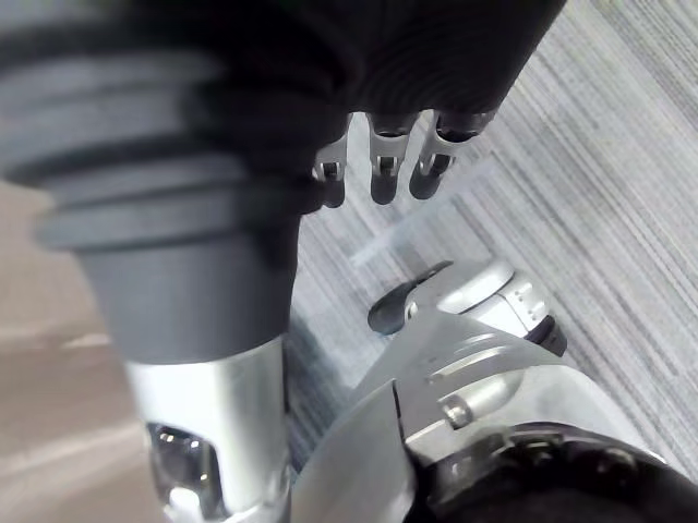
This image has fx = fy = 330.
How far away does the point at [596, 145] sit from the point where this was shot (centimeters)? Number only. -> 53.0
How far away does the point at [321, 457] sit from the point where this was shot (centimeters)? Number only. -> 12.1
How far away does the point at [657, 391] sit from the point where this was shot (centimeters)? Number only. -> 51.3
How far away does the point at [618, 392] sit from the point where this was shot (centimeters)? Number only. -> 52.2
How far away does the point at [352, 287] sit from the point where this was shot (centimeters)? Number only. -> 59.1
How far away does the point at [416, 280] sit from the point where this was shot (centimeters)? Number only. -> 57.3
